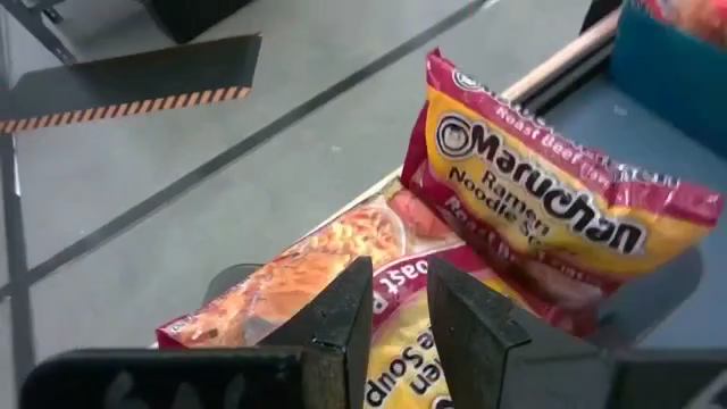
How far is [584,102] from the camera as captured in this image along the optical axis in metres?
0.300

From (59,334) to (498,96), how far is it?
4.860ft

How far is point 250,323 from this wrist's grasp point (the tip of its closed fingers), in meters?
0.069

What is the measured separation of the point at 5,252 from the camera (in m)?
1.352

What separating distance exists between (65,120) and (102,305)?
3.546 feet

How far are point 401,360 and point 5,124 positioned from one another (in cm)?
245.3

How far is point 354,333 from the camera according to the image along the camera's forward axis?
0.068m

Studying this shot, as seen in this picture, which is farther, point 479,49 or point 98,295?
point 479,49

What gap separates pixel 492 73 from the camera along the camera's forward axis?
4.803 feet

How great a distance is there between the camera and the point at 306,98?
1558 mm

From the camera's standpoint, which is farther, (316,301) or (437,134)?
(437,134)

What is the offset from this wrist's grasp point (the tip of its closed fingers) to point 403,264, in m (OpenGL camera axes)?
(0.006, -0.005, -0.046)

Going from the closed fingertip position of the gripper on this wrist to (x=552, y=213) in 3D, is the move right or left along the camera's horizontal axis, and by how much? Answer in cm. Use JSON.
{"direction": "right", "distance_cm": 6.5}

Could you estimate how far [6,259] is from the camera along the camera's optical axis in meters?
1.336

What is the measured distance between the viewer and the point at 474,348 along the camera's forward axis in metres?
0.071

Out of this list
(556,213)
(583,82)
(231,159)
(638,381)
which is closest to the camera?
(638,381)

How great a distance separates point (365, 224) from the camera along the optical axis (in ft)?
0.567

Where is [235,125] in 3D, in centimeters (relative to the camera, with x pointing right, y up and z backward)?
(-54.5, 34.2, -152.6)

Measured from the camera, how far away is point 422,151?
0.628 ft

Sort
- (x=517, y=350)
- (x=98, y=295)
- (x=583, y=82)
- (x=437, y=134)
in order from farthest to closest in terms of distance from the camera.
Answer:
(x=98, y=295) → (x=583, y=82) → (x=437, y=134) → (x=517, y=350)

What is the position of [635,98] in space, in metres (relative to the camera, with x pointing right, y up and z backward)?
(0.214, 0.087, -0.290)

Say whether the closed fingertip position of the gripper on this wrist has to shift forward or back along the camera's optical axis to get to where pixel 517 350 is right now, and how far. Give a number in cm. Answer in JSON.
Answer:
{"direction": "back", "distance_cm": 5.2}

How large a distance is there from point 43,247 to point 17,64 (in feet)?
4.654

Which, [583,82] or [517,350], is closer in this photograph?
[517,350]

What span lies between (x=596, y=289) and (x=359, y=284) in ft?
0.422

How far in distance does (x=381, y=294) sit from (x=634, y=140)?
248 mm

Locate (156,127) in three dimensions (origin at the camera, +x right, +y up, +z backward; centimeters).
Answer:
(-92.0, 34.9, -159.5)
